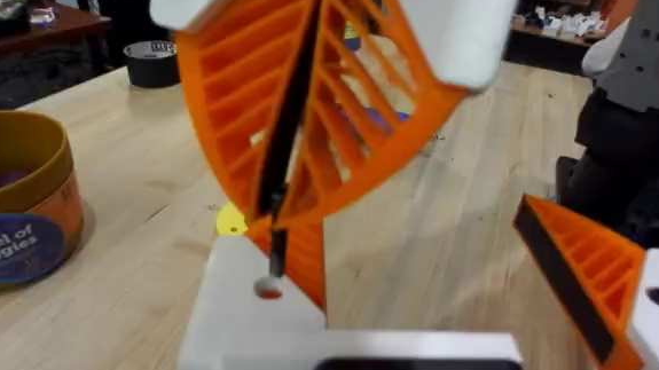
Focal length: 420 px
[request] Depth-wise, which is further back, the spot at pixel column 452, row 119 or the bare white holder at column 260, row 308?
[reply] The spot at pixel column 452, row 119
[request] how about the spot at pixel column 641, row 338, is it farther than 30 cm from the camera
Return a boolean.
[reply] False
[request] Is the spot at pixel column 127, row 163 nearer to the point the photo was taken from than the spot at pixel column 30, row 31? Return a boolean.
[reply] True
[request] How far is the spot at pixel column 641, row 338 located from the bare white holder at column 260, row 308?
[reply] About 11.8 cm
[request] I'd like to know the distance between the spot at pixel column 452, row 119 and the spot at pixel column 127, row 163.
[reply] About 46.3 cm
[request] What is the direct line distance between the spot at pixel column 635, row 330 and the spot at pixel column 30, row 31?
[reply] About 164.4 cm
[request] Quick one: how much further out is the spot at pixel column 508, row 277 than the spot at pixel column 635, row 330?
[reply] About 25.6 cm
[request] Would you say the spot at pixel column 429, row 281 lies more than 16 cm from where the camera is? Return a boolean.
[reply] True
